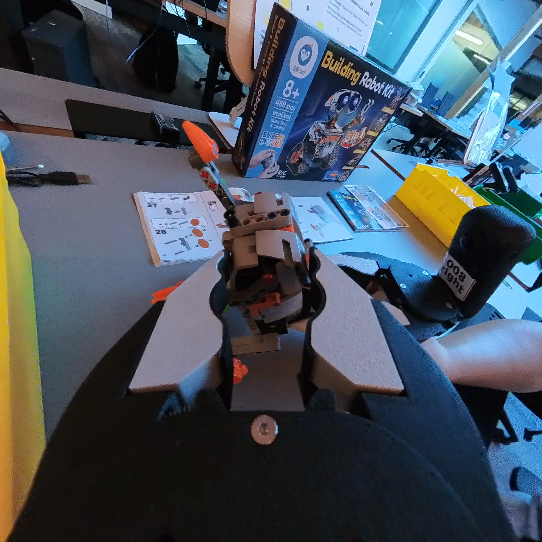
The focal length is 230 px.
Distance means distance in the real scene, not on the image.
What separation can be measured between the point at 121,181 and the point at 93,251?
0.420 ft

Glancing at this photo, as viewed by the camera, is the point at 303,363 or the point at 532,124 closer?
the point at 303,363

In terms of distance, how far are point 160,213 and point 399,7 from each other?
6486mm

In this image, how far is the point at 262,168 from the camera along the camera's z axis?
1.448ft

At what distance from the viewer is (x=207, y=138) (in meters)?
0.128

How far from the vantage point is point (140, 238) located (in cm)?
27.2

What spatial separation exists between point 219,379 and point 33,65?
168.0 centimetres

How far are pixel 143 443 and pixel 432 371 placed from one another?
0.250 ft

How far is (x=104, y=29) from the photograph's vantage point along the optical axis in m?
2.408

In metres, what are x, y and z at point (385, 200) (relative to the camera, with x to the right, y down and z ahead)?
(0.329, -0.203, 0.655)

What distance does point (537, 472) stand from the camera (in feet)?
3.864

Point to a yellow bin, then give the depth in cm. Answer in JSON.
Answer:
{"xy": [434, 199], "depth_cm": 62.5}

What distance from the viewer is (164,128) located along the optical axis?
0.411 meters

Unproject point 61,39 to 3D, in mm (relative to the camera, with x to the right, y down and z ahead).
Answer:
(-933, -1034, 1014)

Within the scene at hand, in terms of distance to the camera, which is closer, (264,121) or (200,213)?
(200,213)

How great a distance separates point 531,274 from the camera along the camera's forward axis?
0.775m

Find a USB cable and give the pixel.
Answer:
(58, 177)

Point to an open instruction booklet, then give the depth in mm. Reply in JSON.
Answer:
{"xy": [181, 225], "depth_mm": 305}

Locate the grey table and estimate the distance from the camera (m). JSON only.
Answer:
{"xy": [88, 234], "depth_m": 0.249}

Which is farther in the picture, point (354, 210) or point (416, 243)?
point (416, 243)

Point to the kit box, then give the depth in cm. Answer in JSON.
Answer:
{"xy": [316, 111], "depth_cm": 39.5}

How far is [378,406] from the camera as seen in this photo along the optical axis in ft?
0.189
